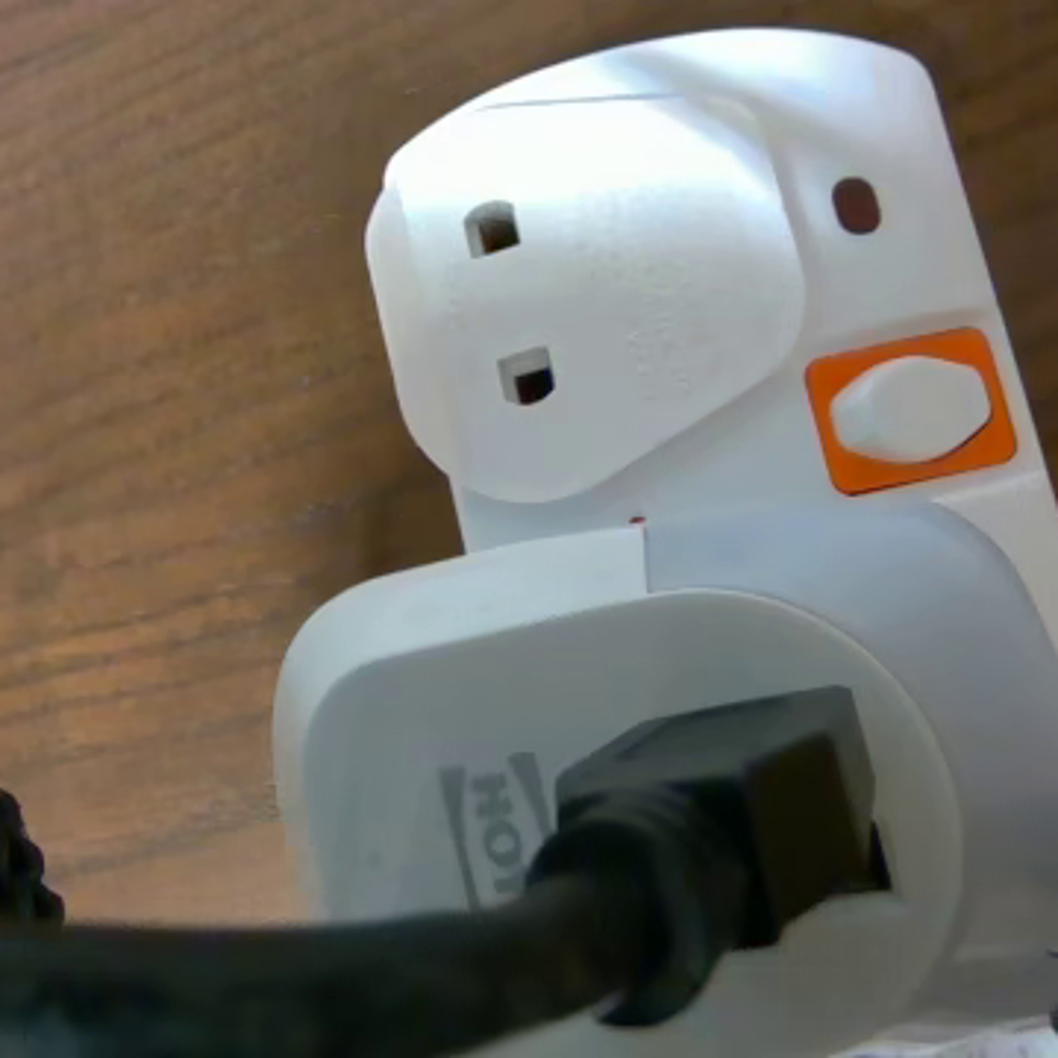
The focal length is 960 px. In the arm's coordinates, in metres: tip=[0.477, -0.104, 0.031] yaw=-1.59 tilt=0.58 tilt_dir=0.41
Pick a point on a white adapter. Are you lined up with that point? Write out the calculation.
White adapter: pixel (709, 377)
Spot straight below the gripper: (485, 874)
Gap right in the image ≈ 0.022 m
Gap up in the image ≈ 0.051 m
Image right, in the arm's axes = (cos(yaw), sin(yaw)) = (cos(-1.59), sin(-1.59)) = (-0.019, -1.000)
Image up, in the arm's axes = (-sin(yaw), cos(yaw)) = (1.000, -0.019)
Move = gap right × image right + gap up × image up = 0.022 × (-0.019, -1.000) + 0.051 × (1.000, -0.019) = (0.051, -0.023) m
Goal = tip + move = (0.477, -0.104) + (0.051, -0.023) = (0.528, -0.127) m
Distance to move = √(0.051² + (-0.023)²) = 0.056 m
Lined up (within 0.02 m)? 0.056 ≥ 0.02, so no
